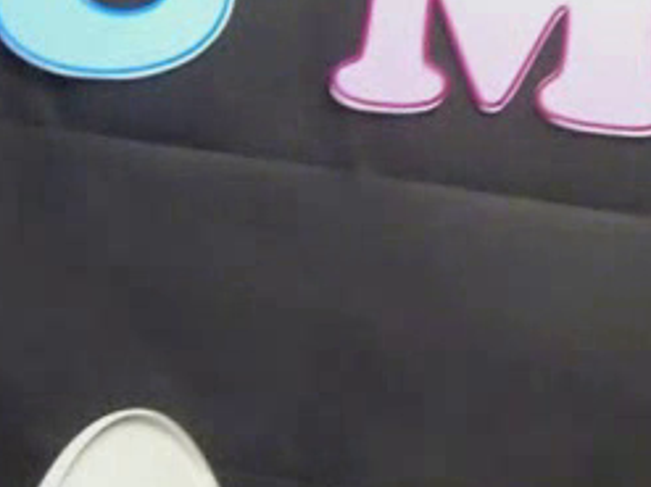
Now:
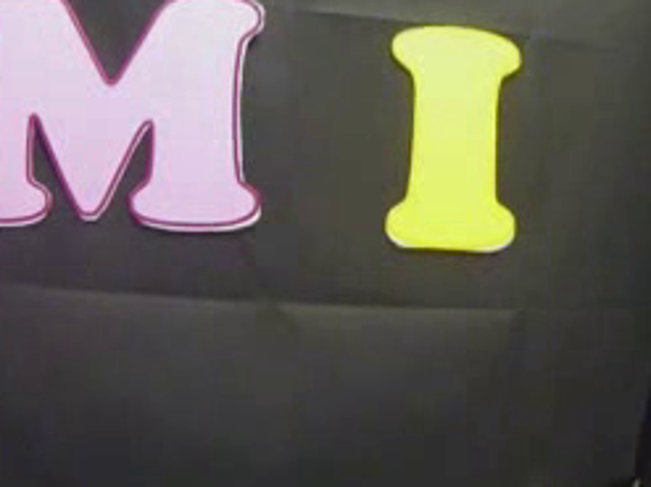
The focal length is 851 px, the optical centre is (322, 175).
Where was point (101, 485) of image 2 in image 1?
[461, 412]
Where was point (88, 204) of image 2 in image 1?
[490, 93]
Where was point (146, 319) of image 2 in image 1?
[538, 229]
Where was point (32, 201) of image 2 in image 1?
[426, 85]
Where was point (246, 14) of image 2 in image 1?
out of view
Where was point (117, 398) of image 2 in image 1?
[498, 316]
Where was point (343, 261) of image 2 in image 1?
out of view
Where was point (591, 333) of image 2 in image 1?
out of view
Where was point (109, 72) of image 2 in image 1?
out of view
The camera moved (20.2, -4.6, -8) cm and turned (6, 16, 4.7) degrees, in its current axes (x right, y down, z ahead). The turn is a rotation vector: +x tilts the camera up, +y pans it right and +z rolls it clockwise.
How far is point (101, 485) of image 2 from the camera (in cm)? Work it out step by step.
In image 1: (461, 412)
Lens distortion: too large to triangulate
Estimated depth ≈ 95.4 cm
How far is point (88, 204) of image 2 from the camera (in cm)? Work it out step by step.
In image 1: (490, 93)
Lens distortion: too large to triangulate
Estimated depth ≈ 96.8 cm
